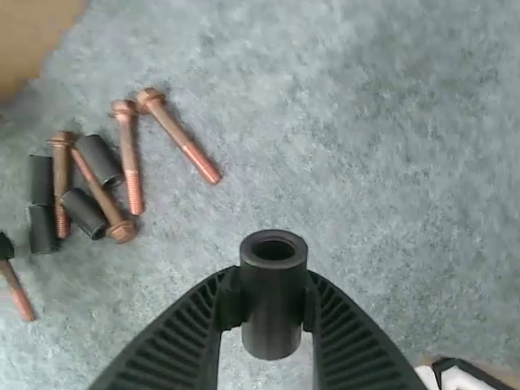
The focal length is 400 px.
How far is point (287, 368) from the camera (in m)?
0.259
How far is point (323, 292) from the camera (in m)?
0.119
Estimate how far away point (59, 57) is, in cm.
28.9
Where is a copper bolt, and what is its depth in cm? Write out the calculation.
Location: (123, 112)
Edges: (122, 100), (129, 208)
Apparent size = sqrt((129 - 122)^2 + (208 - 100)^2) = 108 px
Physical size ≈ 7.1 cm
Distance from the camera = focal length * physical size / apparent size = 400 * 7.1 / 108 = 26.3 cm
